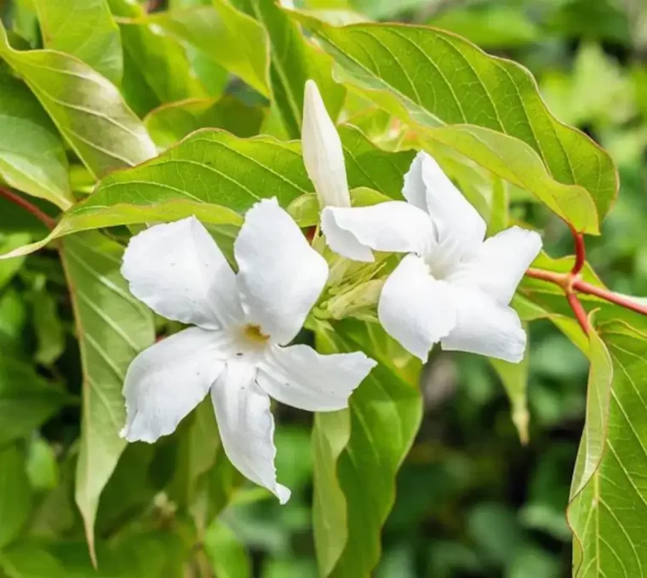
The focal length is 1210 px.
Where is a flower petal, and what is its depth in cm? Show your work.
Position in the image: (277, 271)
Edges: (265, 200), (289, 341)
Size in pixels = sqrt((289 - 265)**2 + (341 - 200)**2) = 143 px
True size ~ 3.4 cm
Distance from the camera = focal length * true size / size in pixels = 1210 * 3.4 / 143 = 28.8 cm
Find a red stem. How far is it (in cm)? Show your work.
Position in the image: (578, 311)
Edges: (569, 293), (587, 334)
Size in pixels = sqrt((587 - 569)**2 + (334 - 293)**2) = 45 px
True size ~ 1.3 cm
Distance from the camera = focal length * true size / size in pixels = 1210 * 1.3 / 45 = 35.0 cm
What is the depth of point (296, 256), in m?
0.28
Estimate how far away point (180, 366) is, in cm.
29.2
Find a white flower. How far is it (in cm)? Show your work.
Position in the image: (231, 334)
Edges: (193, 217), (280, 500)
Size in pixels = sqrt((280 - 193)**2 + (500 - 217)**2) = 296 px
True size ~ 7.1 cm
Distance from the camera = focal length * true size / size in pixels = 1210 * 7.1 / 296 = 29.0 cm
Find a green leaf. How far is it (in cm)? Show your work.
Position in the image: (101, 357)
Edges: (94, 554), (101, 235)
Size in pixels = sqrt((101 - 94)**2 + (554 - 235)**2) = 319 px
True size ~ 9.7 cm
Distance from the camera = focal length * true size / size in pixels = 1210 * 9.7 / 319 = 36.8 cm
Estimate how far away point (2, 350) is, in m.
0.42
